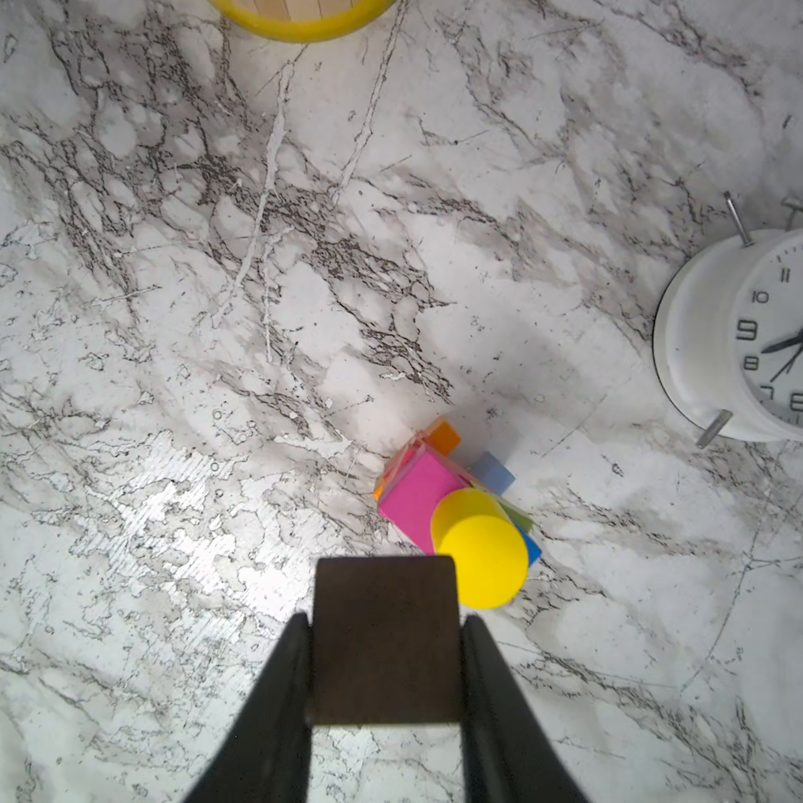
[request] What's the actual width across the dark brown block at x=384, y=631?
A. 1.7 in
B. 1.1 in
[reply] B
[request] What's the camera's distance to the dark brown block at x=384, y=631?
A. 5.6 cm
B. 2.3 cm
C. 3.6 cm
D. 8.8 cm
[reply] D
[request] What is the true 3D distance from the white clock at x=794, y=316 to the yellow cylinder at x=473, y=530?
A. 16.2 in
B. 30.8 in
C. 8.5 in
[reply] C
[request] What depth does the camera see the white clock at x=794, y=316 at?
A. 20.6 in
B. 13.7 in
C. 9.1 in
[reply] C
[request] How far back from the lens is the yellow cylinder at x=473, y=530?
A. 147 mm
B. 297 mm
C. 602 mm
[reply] A
